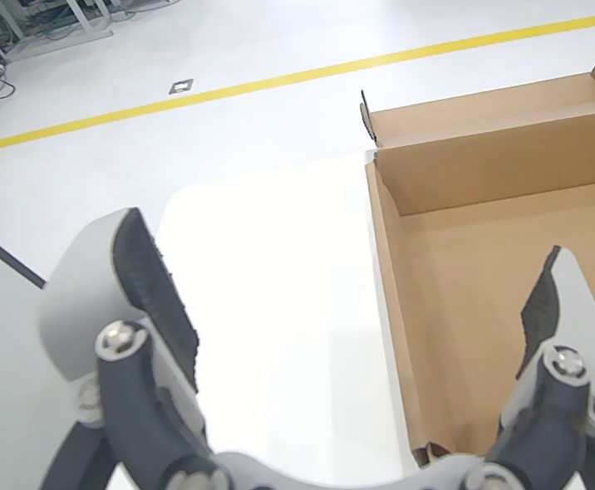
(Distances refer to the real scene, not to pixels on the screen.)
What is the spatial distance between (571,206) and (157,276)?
1.109ft

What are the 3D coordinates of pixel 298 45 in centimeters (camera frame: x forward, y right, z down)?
(220.5, 0.4, -112.7)

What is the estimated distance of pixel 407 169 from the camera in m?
0.325

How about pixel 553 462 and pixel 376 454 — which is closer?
pixel 553 462

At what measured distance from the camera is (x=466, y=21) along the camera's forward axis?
192.7cm

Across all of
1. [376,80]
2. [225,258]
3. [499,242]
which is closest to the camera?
[499,242]

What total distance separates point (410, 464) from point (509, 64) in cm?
187.6

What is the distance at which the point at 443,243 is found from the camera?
0.322m

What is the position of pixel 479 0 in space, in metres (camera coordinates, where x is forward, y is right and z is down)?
(2.037, 1.005, -1.369)

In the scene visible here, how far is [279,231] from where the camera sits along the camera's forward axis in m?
0.392

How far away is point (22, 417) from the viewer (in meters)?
0.529

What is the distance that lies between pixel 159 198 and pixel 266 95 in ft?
2.436

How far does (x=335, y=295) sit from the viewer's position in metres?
0.330

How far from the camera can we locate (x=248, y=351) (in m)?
0.319

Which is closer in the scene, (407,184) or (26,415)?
(407,184)

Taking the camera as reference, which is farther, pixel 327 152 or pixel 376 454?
pixel 327 152

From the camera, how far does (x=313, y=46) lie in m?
2.150

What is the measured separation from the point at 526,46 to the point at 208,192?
73.82 inches

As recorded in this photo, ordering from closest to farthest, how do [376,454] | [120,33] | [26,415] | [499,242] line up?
[376,454] < [499,242] < [26,415] < [120,33]

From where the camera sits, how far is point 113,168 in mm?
1900

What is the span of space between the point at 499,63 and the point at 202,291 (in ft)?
5.949

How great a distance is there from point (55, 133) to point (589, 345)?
2686 millimetres

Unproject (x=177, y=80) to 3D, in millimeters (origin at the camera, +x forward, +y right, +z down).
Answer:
(2296, -680, -931)
